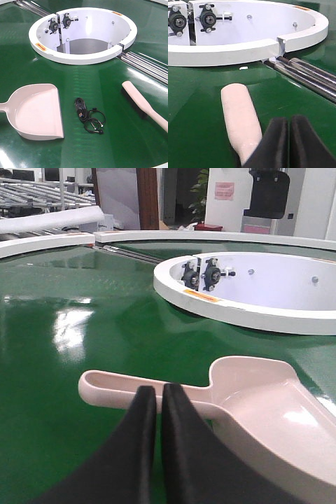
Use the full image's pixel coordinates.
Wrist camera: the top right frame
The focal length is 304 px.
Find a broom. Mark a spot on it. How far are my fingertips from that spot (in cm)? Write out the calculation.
Where the fingertips would meet: pixel (288, 138), depth ≈ 12.0 cm
Broom: pixel (239, 118), depth ≈ 35.7 cm
Forward = object depth − fingertip depth = 35.7 − 12.0 = 23.7 cm
Right of the fingertips ≈ -5.6 cm
Down from the fingertips ≈ 3.6 cm
Distance = √(forward² + right² + down²) = √(23.7² + (-5.6)² + 3.6²) = 24.6 cm
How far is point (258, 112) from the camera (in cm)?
48.3
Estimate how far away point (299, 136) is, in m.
0.098
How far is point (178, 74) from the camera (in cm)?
59.9
